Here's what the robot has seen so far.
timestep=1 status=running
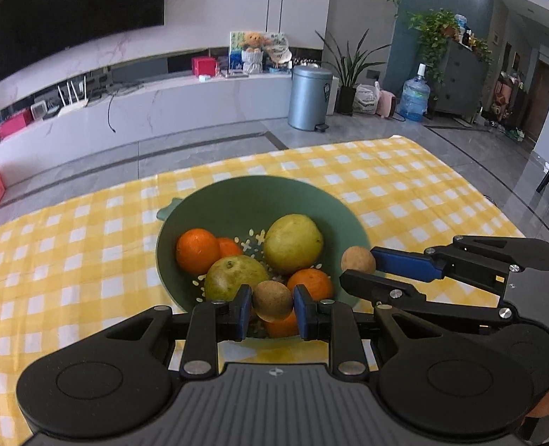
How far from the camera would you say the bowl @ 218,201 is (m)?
0.290 metres
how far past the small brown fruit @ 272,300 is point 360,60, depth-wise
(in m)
1.649 metres
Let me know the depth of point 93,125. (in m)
1.165 metres
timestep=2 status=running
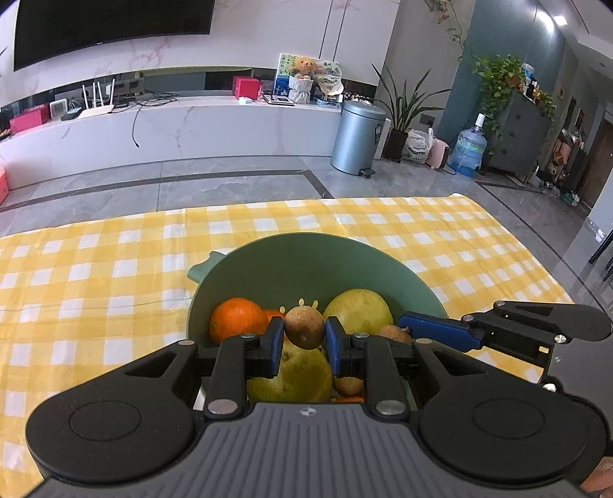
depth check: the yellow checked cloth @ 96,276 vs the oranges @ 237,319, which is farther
the yellow checked cloth
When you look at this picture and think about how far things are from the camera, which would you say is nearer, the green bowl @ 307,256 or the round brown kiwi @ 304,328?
the round brown kiwi
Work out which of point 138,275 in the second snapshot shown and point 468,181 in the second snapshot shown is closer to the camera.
point 138,275 in the second snapshot shown
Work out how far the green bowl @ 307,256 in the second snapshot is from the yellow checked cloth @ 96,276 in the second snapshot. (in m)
0.242 metres
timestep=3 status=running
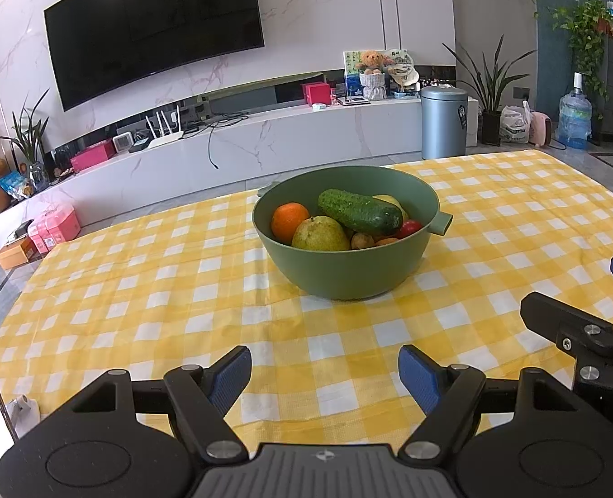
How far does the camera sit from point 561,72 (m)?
1.793 metres
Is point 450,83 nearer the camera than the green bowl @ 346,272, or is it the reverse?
the green bowl @ 346,272
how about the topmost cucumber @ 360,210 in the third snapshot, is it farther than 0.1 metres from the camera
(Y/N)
Y
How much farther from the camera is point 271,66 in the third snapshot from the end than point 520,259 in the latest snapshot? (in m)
1.240 metres
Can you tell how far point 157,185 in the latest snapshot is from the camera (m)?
1.678 metres
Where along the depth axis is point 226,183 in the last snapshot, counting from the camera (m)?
1.748 metres
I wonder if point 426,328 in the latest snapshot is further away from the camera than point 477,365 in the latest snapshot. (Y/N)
Y
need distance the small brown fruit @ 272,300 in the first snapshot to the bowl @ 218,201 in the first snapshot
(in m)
0.176 metres
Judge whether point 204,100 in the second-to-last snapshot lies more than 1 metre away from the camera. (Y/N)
Y
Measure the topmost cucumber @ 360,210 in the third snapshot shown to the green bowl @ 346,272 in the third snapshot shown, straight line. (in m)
0.062 metres
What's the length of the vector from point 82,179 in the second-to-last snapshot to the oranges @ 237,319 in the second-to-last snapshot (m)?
1.515 metres
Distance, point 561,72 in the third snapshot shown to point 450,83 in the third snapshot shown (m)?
1.091 metres
